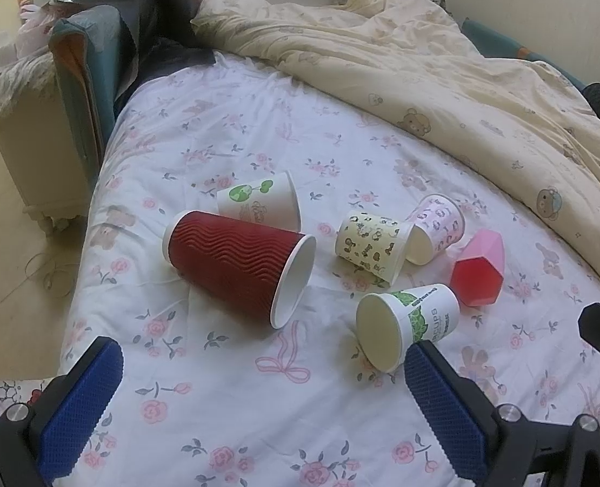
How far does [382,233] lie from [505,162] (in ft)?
1.105

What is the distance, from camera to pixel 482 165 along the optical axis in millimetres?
512

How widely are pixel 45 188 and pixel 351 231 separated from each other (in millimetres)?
865

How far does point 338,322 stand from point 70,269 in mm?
861

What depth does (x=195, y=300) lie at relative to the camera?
298 mm

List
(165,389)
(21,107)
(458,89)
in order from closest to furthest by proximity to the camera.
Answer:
(165,389) < (21,107) < (458,89)

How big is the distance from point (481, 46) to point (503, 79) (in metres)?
0.593

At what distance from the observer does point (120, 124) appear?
0.473 m

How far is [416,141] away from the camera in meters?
0.577

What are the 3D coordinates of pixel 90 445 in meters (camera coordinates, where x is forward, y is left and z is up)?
(0.169, 0.144, -0.145)

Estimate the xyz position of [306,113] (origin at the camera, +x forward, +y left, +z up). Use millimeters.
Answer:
(596, -17, 245)

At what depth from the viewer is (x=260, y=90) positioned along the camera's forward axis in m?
0.632

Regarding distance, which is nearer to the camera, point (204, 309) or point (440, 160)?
point (204, 309)

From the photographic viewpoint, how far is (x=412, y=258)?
37.1cm

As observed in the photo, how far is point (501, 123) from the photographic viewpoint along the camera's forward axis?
568 millimetres

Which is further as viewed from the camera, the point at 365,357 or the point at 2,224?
the point at 2,224

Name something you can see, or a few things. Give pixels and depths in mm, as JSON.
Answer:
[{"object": "white paper cup", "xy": [261, 202], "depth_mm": 329}, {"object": "red ribbed cup", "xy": [239, 275], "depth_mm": 260}]

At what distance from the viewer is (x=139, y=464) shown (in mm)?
174
